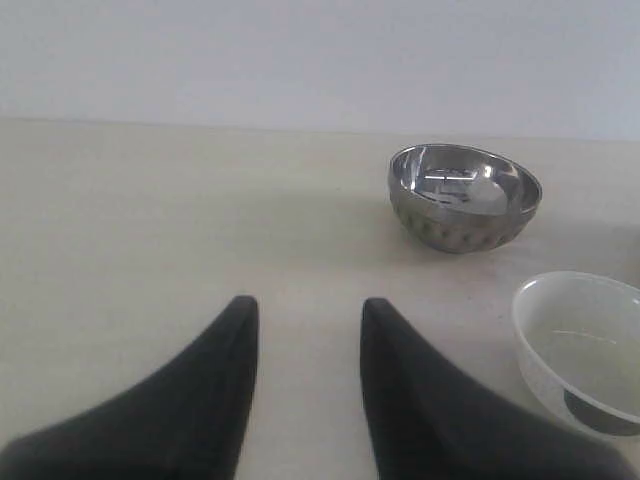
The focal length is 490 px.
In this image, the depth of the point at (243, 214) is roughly 0.497 metres.
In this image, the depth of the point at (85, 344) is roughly 0.349 metres.
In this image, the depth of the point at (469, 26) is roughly 0.613 metres.
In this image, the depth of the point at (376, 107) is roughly 0.678 metres.
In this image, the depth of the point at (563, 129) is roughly 0.710 metres.
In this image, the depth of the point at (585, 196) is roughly 0.580 metres.
